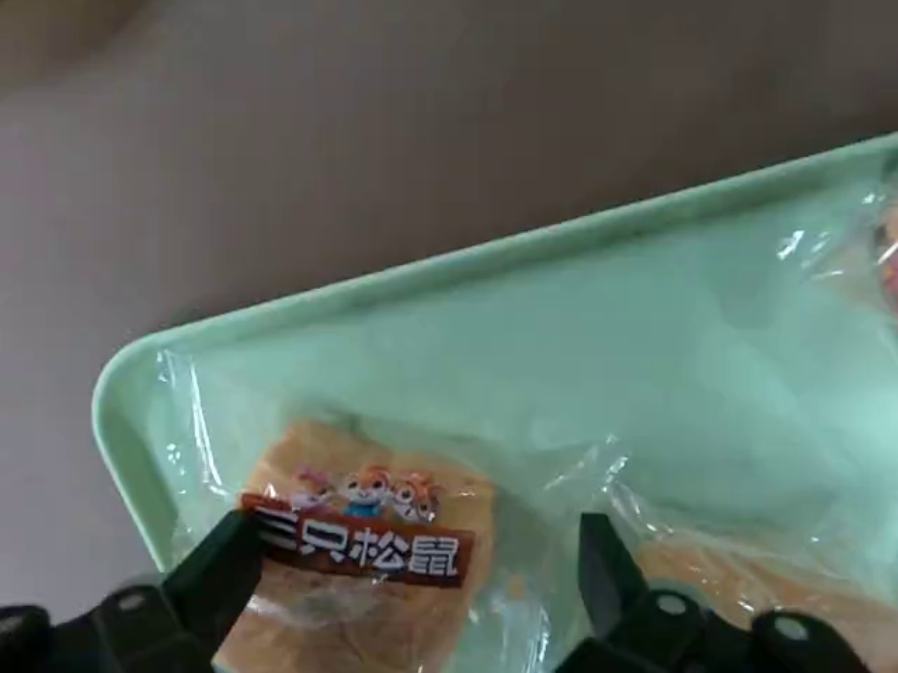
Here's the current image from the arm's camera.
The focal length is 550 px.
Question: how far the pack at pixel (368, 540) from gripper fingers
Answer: 0.7 in

